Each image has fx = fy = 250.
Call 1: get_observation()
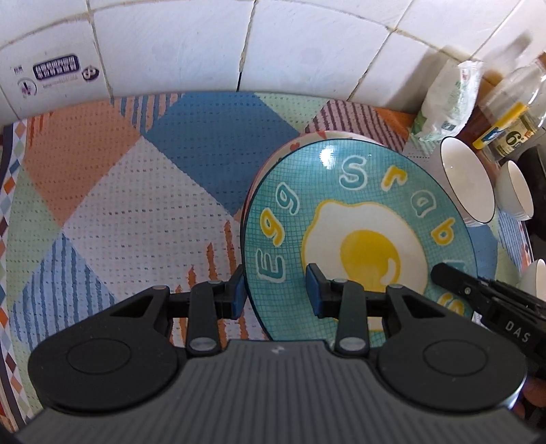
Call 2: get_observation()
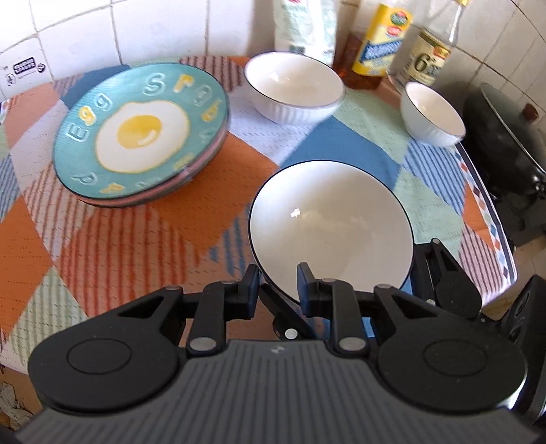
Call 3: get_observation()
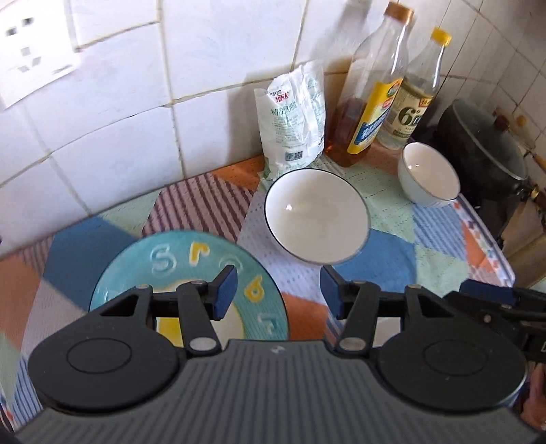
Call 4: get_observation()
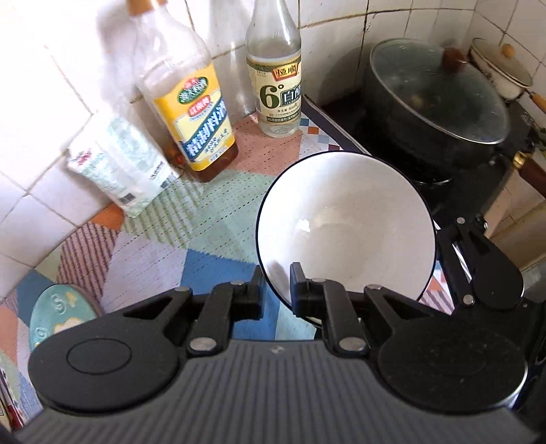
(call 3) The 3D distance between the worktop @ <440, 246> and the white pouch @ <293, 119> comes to 28.9 centimeters.
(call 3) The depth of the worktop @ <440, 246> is 33.7 centimeters.
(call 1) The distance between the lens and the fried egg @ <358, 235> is 19.4 centimeters.
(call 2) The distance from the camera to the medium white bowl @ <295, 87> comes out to 30.0 centimeters.
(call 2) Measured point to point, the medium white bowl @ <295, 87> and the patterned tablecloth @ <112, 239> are 27.6 centimeters apart.
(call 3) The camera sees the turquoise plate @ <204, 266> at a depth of 25.2 centimeters.
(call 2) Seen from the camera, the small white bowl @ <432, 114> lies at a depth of 33.5 centimeters.
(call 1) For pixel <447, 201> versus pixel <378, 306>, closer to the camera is pixel <378, 306>.
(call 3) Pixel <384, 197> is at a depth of 36.7 centimeters.
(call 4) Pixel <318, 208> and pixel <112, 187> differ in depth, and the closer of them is pixel <318, 208>.
